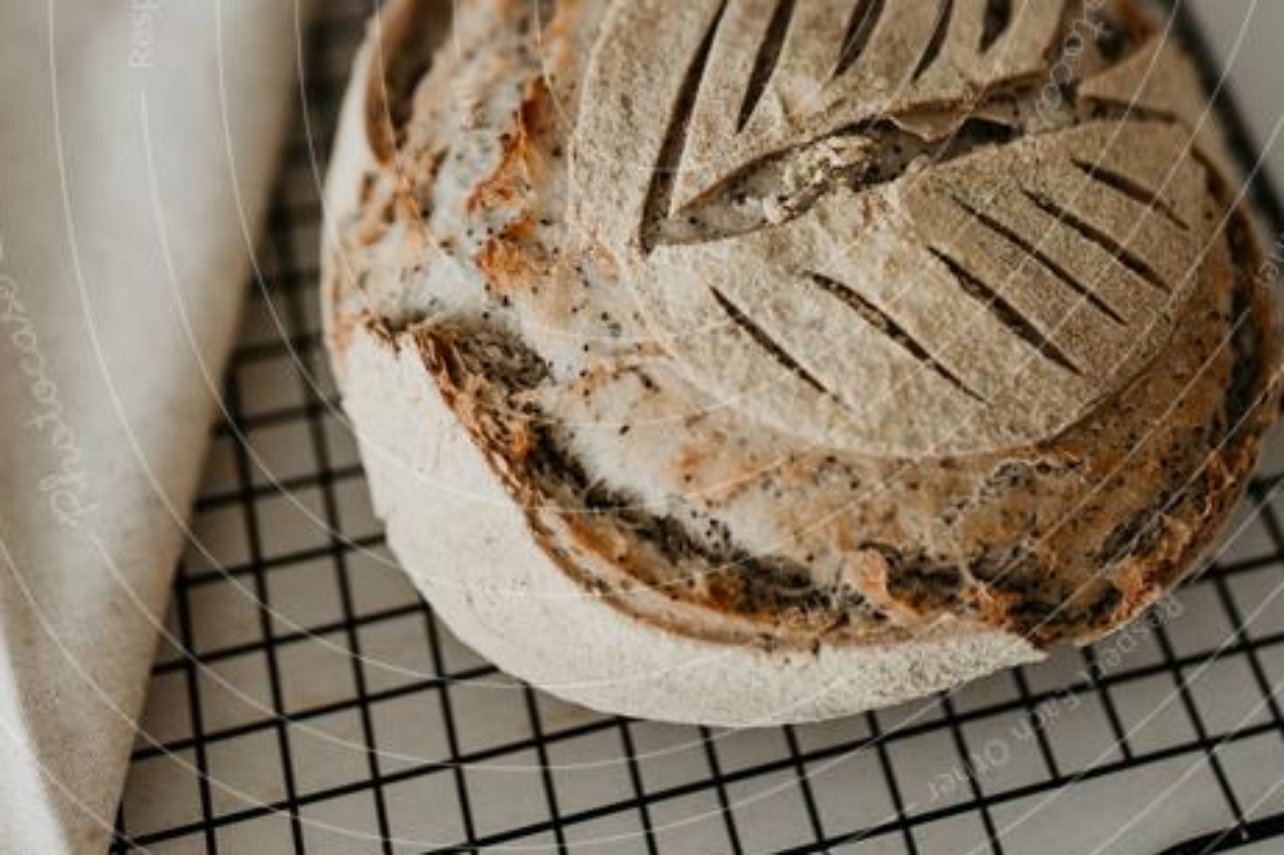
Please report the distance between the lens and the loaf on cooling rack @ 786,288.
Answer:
68.5 cm
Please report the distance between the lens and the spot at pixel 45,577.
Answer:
73.6 cm
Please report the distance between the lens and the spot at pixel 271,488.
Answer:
78.6 cm
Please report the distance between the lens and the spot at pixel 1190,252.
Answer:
71.8 cm
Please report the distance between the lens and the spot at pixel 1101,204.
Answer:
70.7 cm
